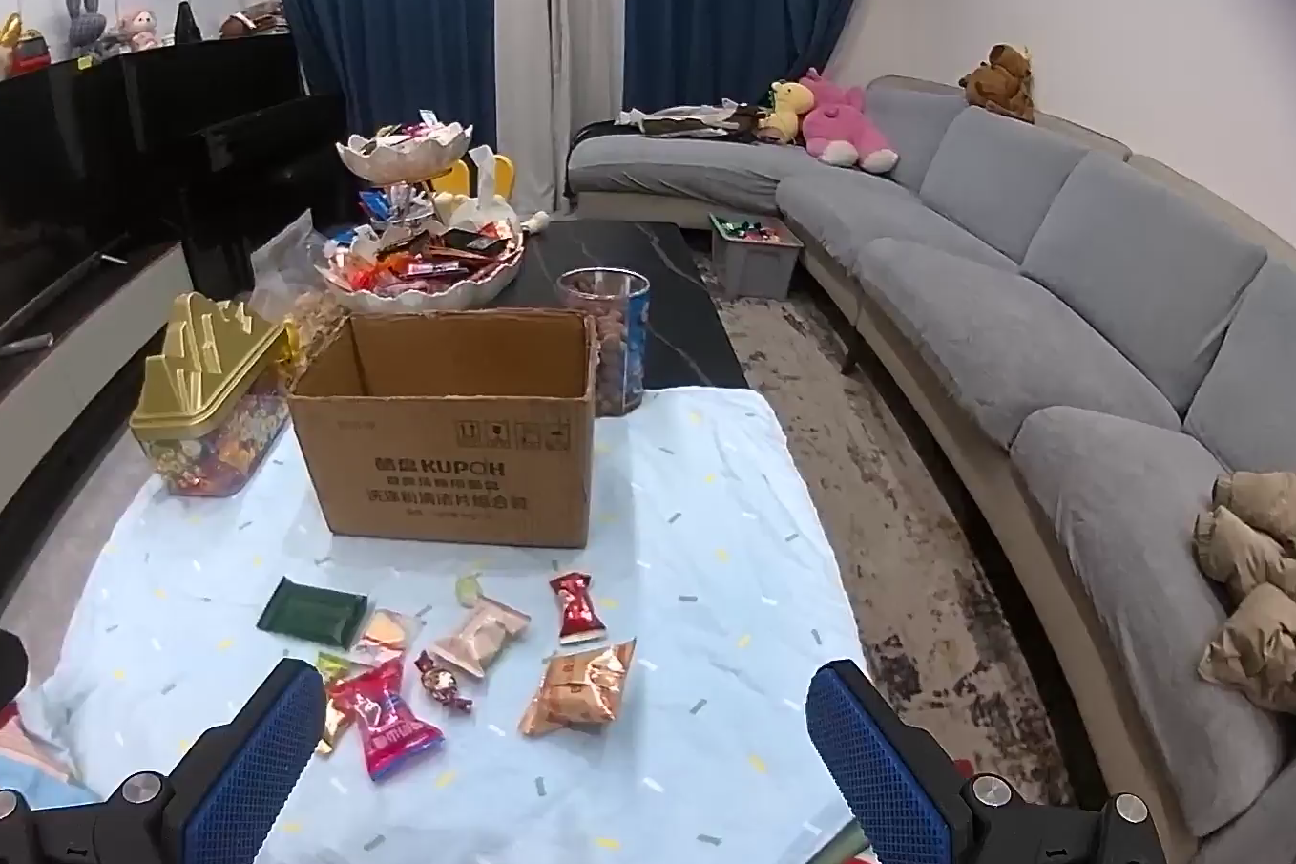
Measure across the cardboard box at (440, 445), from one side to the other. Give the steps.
Actual size: about 20.7 cm
Edge pixels: (435, 541), (447, 314)
Size in pixels = sqrt((447 - 435)^2 + (541 - 314)^2) = 227 px
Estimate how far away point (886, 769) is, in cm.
7.5
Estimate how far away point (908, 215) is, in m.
1.428
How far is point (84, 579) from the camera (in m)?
0.971
